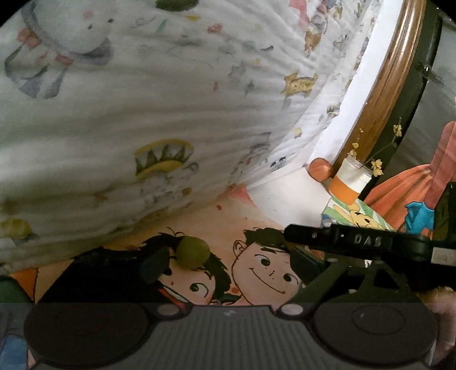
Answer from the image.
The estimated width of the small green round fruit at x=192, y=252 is 1 inch.
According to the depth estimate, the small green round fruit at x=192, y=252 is 6 inches from the camera.
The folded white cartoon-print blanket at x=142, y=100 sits 3 inches from the camera.
